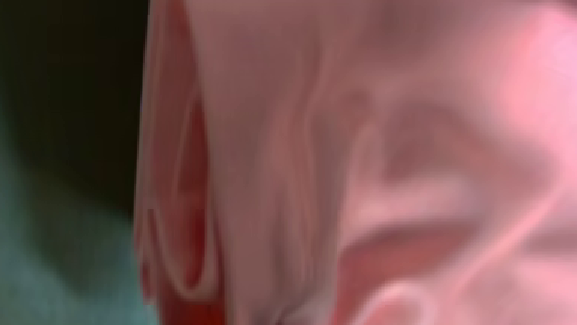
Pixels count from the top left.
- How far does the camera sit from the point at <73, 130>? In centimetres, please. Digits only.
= 9.2
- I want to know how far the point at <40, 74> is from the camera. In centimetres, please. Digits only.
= 8.8
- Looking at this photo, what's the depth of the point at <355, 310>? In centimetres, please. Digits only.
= 11.2
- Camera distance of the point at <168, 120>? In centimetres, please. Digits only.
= 9.2
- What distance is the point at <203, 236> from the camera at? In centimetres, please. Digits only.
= 9.6
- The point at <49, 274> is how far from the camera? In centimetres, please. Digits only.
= 10.1
